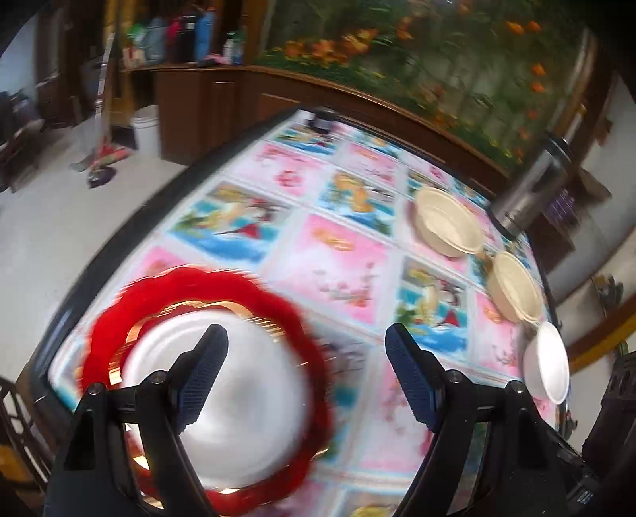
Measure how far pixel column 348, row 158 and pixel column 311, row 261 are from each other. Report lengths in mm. 284 mm
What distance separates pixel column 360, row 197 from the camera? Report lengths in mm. 392 mm
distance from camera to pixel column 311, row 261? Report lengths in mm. 290 mm
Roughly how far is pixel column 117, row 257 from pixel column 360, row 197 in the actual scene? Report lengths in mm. 369 mm
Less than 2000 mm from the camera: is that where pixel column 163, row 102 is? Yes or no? yes
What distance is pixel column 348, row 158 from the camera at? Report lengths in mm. 466 mm
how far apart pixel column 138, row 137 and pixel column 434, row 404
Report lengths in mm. 2094 mm
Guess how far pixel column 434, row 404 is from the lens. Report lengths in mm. 62 mm
